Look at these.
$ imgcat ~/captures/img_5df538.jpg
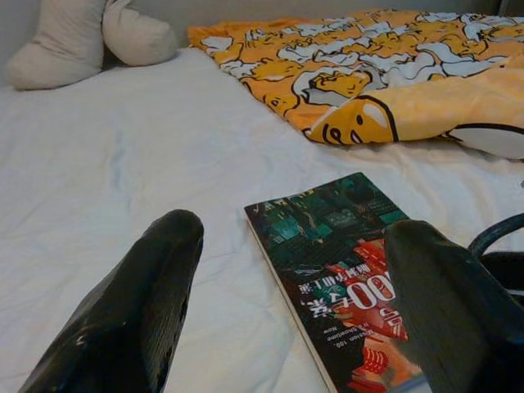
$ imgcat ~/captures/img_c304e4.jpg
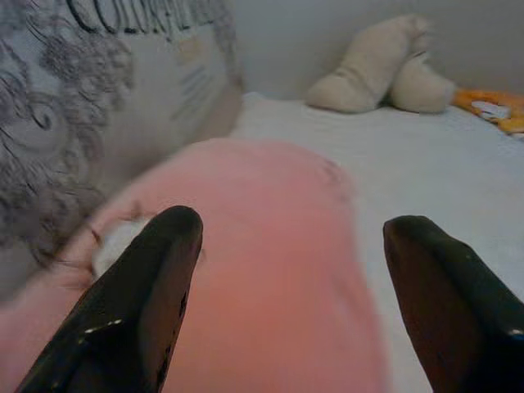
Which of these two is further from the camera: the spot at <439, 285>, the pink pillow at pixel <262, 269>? pink pillow at pixel <262, 269>
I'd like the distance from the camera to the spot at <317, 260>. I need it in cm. 23.7
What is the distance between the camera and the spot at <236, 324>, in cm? 18.1
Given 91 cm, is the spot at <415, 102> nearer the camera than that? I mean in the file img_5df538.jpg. Yes.
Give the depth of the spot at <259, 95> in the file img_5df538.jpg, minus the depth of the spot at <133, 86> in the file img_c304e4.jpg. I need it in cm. 23.9
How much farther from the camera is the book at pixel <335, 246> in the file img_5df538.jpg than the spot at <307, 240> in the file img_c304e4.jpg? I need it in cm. 4.7
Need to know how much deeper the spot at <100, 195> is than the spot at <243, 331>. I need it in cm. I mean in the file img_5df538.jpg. 17.6
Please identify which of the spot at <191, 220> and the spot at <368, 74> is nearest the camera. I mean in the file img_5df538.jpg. spot at <191, 220>
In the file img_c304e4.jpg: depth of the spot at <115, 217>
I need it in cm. 22.4
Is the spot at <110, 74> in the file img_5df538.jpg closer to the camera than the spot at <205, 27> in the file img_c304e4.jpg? No.
